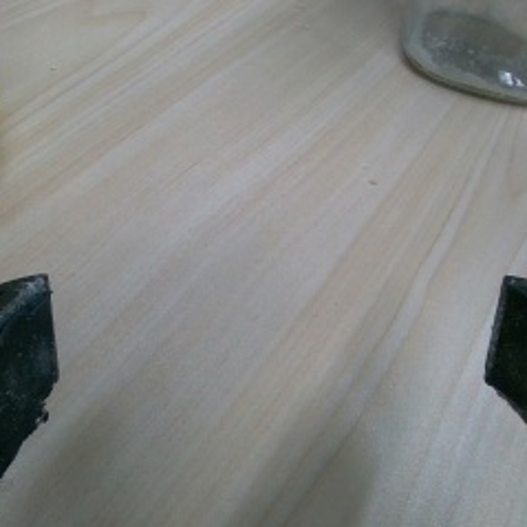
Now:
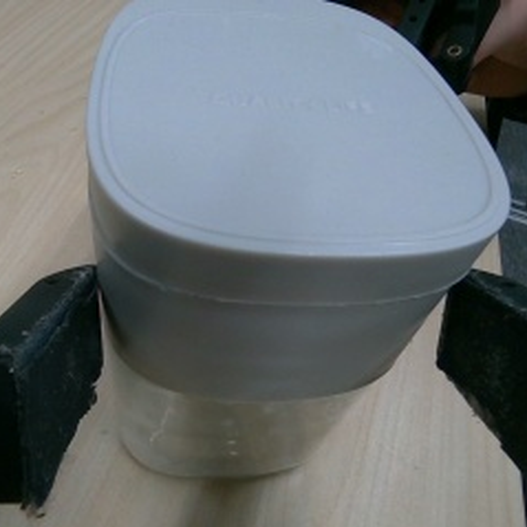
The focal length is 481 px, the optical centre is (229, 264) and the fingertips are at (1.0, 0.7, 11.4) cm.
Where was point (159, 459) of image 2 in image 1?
[426, 55]
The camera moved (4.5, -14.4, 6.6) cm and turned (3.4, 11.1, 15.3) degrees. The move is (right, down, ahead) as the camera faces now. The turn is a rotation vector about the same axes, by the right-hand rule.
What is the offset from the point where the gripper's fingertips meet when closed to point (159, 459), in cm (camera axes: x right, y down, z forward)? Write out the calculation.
In image 1: (426, 55)
Lens distortion: small
Without the rotation = (426, 55) rotated by (-3.4, -11.1, -15.3) degrees = (269, 67)
Disparity in y = 67 - 459 = -392 px
Pixels from centre = 67 - 264 = -197 px
Depth = (focal length · move down - pixels from centre · move ahead) / disparity = (481 · (-14.4) - (-197) · 6.6) / (-392) = (-6926.4 - (-1300.2)) / (-392) = -5626.2 / (-392) = 14.4 cm
Right of the camera = (x - centre x) · depth / focal length = (159 - 229) · 14.4 / 481 = -2.1 cm
Down from the camera = (y - centre y) · depth / focal length = (459 - 264) · 14.4 / 481 = 5.8 cm
From the fingertips = (right, down, depth) - fingertips = (-2.1, 5.8, 14.4) - (1.0, 0.7, 11.4) = (-3.1, 5.1, 3.0) cm
Between the fingers? no
